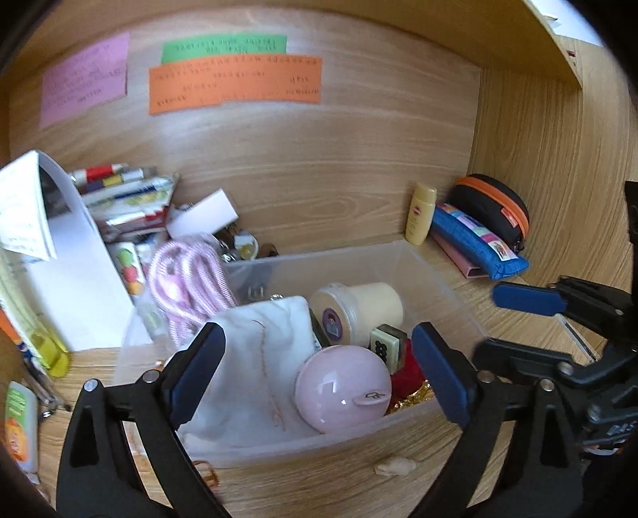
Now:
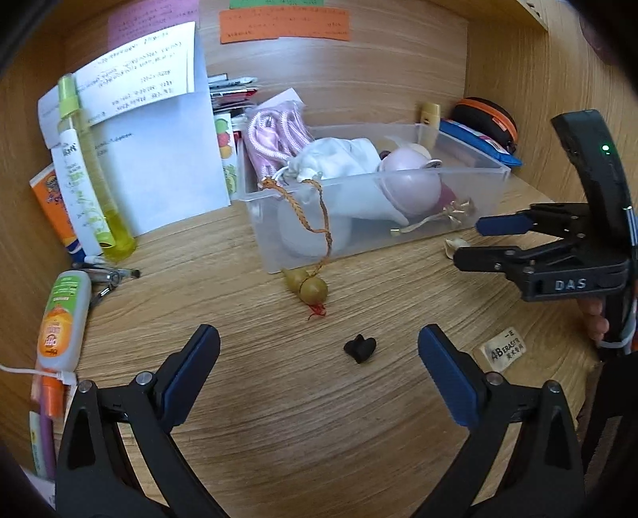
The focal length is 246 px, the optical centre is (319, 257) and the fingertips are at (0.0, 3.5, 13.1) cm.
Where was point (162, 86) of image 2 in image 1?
[31, 242]
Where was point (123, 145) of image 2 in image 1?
[39, 268]
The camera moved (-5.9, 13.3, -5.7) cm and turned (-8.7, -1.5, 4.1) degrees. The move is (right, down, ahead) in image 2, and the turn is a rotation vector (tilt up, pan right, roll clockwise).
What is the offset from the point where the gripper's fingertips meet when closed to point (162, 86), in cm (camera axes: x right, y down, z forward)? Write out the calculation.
Same point in image 1: (31, 242)
Lens distortion: too large to triangulate
Depth by eye ≈ 13.3 cm
Right of the camera ≈ -12.8 cm
Down from the camera ≈ -14.0 cm
From the fingertips = (right, down, depth) − fingertips = (-12.8, -14.0, 13.3) − (0.0, 3.5, 13.1) = (-12.8, -17.5, 0.2) cm
Between the fingers? no
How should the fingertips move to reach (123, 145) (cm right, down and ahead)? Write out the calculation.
Same point in image 1: (39, 268)
Lens distortion: too large to triangulate
Depth by eye ≈ 17.8 cm
Right of the camera ≈ -20.8 cm
Down from the camera ≈ -11.9 cm
From the fingertips = (right, down, depth) − fingertips = (-20.8, -11.9, 17.8) − (0.0, 3.5, 13.1) = (-20.8, -15.4, 4.7) cm
Between the fingers? no
